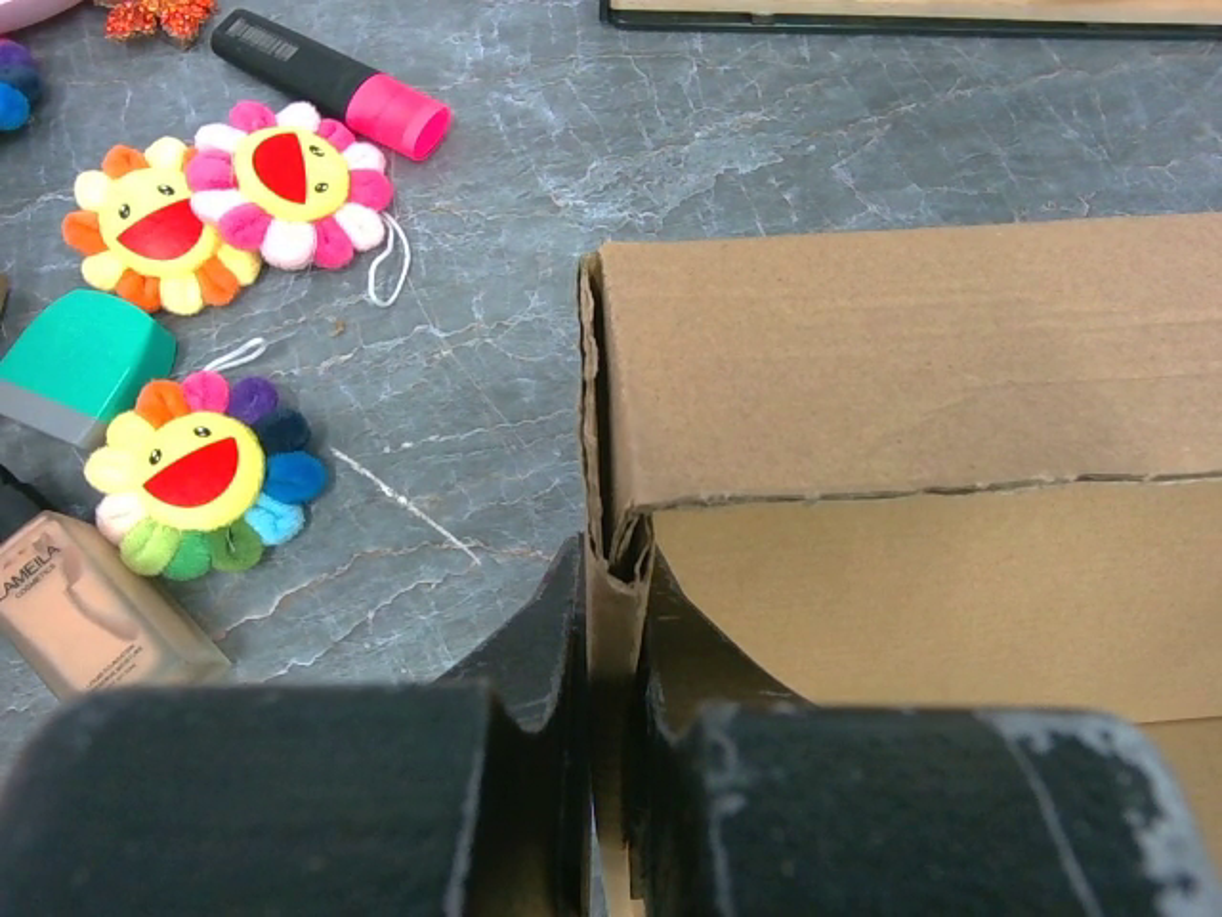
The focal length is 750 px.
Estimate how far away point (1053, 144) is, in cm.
31.8
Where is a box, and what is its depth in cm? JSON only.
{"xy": [919, 457], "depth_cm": 8.5}
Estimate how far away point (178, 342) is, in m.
0.274
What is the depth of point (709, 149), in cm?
31.0
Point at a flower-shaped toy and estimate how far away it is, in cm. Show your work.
Position in the image: (205, 472)
Opposite edges: (183, 382), (228, 569)
Size in pixels = √((228 - 183)² + (569 - 382)²) = 192 px
True size ≈ 6.6 cm
Distance from the camera = focal length · true size / size in pixels = 750 · 6.6 / 192 = 25.8 cm
